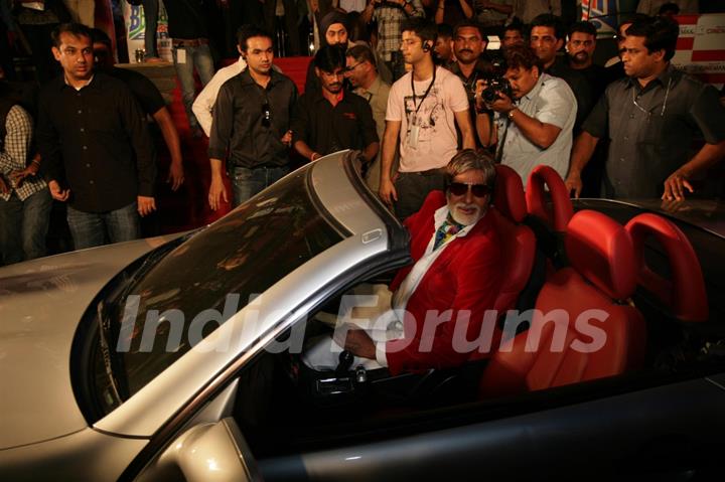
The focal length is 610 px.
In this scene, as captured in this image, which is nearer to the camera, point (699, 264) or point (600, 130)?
point (699, 264)

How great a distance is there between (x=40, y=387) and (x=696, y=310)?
6.56 ft

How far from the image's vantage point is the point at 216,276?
189 centimetres

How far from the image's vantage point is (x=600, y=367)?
6.36 feet

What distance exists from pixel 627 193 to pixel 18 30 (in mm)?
6154

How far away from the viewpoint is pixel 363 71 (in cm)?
445

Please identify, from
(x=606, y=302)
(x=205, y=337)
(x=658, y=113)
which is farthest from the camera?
(x=658, y=113)

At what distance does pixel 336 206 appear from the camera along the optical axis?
1869 millimetres

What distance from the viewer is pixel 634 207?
295 cm

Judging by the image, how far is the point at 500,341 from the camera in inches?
89.4

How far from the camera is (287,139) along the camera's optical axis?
13.9 feet

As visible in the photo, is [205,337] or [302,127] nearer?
[205,337]

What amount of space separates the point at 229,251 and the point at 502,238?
45.1 inches

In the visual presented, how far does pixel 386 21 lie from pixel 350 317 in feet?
13.8

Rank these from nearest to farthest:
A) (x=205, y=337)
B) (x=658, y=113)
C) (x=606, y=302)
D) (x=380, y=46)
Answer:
(x=205, y=337) < (x=606, y=302) < (x=658, y=113) < (x=380, y=46)

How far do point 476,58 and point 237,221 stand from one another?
2988mm

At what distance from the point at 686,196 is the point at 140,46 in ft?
22.3

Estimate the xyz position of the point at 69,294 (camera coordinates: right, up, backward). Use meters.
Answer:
(-1.11, -0.20, -2.30)

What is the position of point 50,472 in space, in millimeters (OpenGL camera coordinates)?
(-773, -575, -1509)

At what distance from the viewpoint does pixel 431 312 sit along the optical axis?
2369 mm

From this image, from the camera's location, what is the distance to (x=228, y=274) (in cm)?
185

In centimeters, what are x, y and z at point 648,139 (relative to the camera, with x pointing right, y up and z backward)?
(174, 62, -370)
